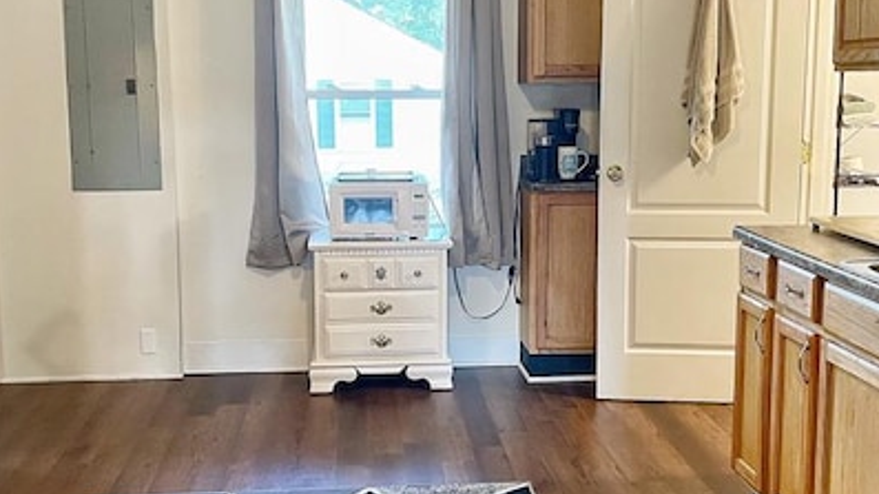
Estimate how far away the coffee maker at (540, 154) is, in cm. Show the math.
Edges: (541, 116), (539, 182)
Actual size ≈ 30.4 cm
Apparent size = √((541 − 539)² + (182 − 116)²) = 66 px
Focal length ≈ 1020 px
Depth = focal length × actual size ÷ apparent size = 1020 × 30.4 ÷ 66 = 469.8 cm
